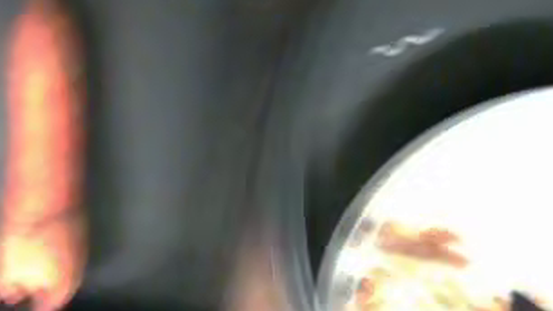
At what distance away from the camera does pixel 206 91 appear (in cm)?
23.0

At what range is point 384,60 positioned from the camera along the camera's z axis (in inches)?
8.87

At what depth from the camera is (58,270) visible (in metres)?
0.25

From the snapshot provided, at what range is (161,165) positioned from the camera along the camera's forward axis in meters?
0.24

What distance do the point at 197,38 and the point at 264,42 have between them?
0.03 meters

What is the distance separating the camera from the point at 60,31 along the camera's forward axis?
21.9cm

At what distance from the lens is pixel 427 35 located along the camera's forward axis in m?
0.22

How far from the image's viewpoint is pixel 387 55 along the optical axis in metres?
0.23

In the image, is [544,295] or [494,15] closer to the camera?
[494,15]

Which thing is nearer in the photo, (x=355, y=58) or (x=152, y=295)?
(x=355, y=58)

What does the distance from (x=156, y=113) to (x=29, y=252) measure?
0.08 metres

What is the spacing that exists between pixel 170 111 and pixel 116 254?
70 millimetres

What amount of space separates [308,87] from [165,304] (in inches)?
4.65

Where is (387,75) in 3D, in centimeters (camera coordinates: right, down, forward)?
(4.3, -3.2, 22.8)

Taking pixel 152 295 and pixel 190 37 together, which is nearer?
pixel 190 37

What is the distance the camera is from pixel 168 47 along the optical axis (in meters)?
0.22

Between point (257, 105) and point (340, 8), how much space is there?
0.05m

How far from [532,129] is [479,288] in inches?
2.77

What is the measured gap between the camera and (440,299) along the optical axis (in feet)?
0.83

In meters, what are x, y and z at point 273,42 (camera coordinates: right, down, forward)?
(-0.001, -0.043, 0.222)

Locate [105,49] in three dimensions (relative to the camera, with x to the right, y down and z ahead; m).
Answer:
(-0.066, -0.041, 0.223)
